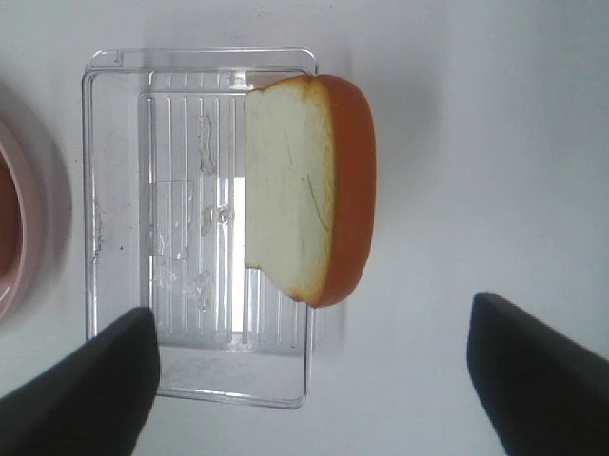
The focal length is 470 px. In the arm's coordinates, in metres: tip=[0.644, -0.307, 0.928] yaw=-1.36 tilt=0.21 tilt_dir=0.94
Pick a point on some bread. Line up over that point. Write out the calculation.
Bread: at (309, 128)
Going straight down, the gripper lands at: (325, 255)
Offset right in the image: about -0.010 m
Offset up in the image: about 0.048 m
Image right, in the arm's axes = (cos(yaw), sin(yaw)) = (cos(-1.36), sin(-1.36)) = (0.209, -0.978)
Image up, in the arm's axes = (-sin(yaw), cos(yaw)) = (0.978, 0.209)
Move = offset right * image right + offset up * image up = -0.010 * (0.209, -0.978) + 0.048 * (0.978, 0.209) = (0.045, 0.020) m
New position = tip + move = (0.644, -0.307) + (0.045, 0.020) = (0.689, -0.287) m
Distance to move = sqrt(0.045^2 + 0.020^2) = 0.049 m
Lined up already (within 0.02 m)? 0.049 >= 0.02, so no
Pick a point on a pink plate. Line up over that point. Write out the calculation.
Pink plate: at (15, 280)
Going straight down, the gripper lands at: (325, 255)
Offset right in the image: about -0.211 m
Offset up in the image: about -0.058 m
Image right, in the arm's axes = (cos(yaw), sin(yaw)) = (cos(-1.36), sin(-1.36)) = (0.209, -0.978)
Image up, in the arm's axes = (-sin(yaw), cos(yaw)) = (0.978, 0.209)
Move = offset right * image right + offset up * image up = -0.211 * (0.209, -0.978) + (-0.058) * (0.978, 0.209) = (-0.101, 0.194) m
New position = tip + move = (0.644, -0.307) + (-0.101, 0.194) = (0.543, -0.113) m
Distance to move = sqrt((-0.101)^2 + 0.194^2) = 0.219 m
Lined up already (within 0.02 m)? 0.219 >= 0.02, so no
